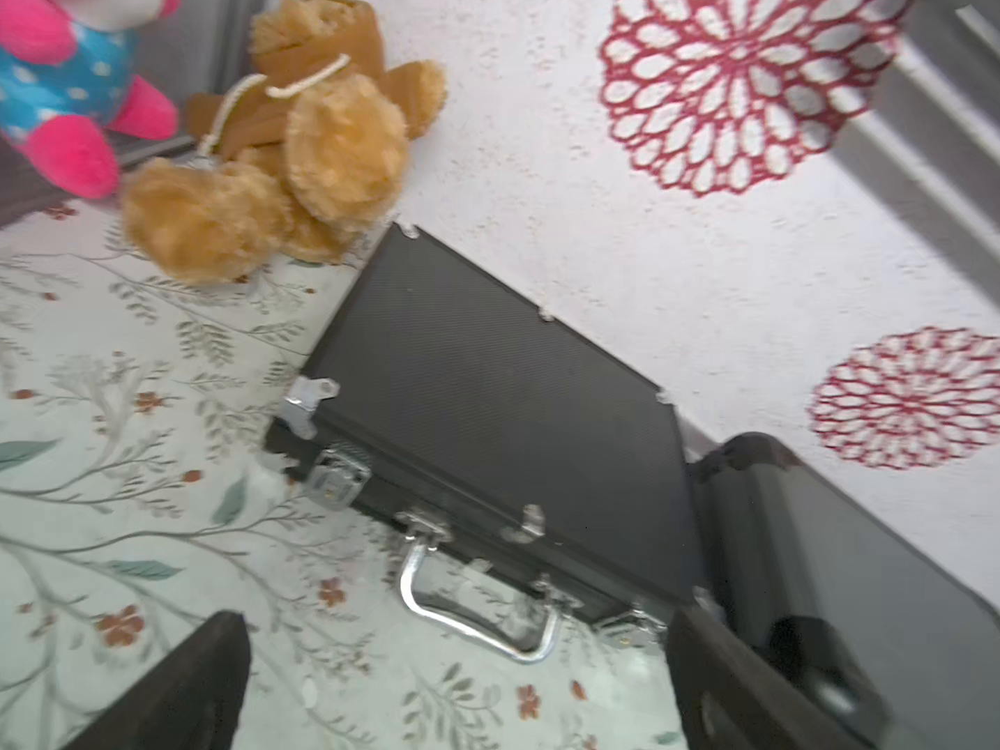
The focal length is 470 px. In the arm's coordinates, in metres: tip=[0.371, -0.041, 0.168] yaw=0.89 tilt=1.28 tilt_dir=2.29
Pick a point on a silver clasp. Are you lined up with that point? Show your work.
Silver clasp: pixel (337, 475)
Spot straight below the gripper: (277, 742)
Gap right in the image ≈ -0.005 m (as if seen from straight overhead; perspective puts the point's pixel right of the landing spot)
Gap up in the image ≈ 0.101 m
Image right, in the arm's axes = (cos(yaw), sin(yaw)) = (cos(0.89), sin(0.89)) = (0.629, 0.777)
Image up, in the arm's axes = (-sin(yaw), cos(yaw)) = (-0.777, 0.629)
Move = gap right * image right + gap up * image up = -0.005 * (0.629, 0.777) + 0.101 * (-0.777, 0.629) = (-0.082, 0.060) m
Goal = tip + move = (0.371, -0.041) + (-0.082, 0.060) = (0.289, 0.019) m
Distance to move = sqrt((-0.082)^2 + 0.060^2) = 0.102 m
Lined up (within 0.02 m)? 0.102 >= 0.02, so no
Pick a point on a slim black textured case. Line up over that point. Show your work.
Slim black textured case: pixel (483, 401)
Spot straight below the gripper: (277, 742)
Gap right in the image ≈ 0.069 m
Gap up in the image ≈ 0.161 m
Image right, in the arm's axes = (cos(yaw), sin(yaw)) = (cos(0.89), sin(0.89)) = (0.629, 0.777)
Image up, in the arm's axes = (-sin(yaw), cos(yaw)) = (-0.777, 0.629)
Move = gap right * image right + gap up * image up = 0.069 * (0.629, 0.777) + 0.161 * (-0.777, 0.629) = (-0.082, 0.155) m
Goal = tip + move = (0.371, -0.041) + (-0.082, 0.155) = (0.289, 0.114) m
Distance to move = sqrt((-0.082)^2 + 0.155^2) = 0.175 m
Already lined up (within 0.02 m)? 0.175 >= 0.02, so no
